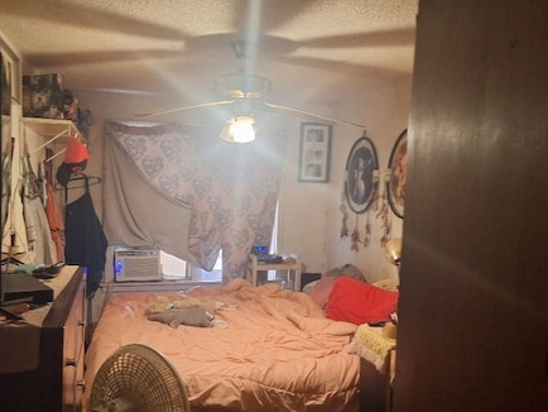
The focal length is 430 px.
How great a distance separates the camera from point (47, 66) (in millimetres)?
3167

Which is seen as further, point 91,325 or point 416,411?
point 91,325

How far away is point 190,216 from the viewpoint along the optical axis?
4493mm

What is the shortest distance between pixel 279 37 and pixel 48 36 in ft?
4.39

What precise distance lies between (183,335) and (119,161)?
2.31 m

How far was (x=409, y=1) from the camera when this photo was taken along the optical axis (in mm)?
2137

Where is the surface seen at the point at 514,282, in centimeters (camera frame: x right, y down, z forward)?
(35, 12, 68)

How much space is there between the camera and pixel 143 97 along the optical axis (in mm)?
4337

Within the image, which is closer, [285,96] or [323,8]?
[323,8]

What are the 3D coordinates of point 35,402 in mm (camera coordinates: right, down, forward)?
(-535, 442, 899)

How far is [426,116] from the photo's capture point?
955 mm

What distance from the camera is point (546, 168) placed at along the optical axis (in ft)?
2.08

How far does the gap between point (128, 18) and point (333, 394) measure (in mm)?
2202

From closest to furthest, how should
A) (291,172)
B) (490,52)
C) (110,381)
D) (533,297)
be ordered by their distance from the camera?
(533,297) → (490,52) → (110,381) → (291,172)

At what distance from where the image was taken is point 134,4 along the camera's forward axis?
2065 mm

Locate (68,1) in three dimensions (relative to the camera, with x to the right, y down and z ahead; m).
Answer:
(-0.96, -0.95, 2.02)

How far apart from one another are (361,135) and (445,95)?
11.6 ft

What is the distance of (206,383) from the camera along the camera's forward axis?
6.71 feet

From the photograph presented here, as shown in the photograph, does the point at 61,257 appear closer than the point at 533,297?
No

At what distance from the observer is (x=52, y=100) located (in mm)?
2656

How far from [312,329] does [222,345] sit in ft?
2.13

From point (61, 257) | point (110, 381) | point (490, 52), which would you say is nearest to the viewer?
point (490, 52)

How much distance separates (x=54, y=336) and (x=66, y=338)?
13 centimetres
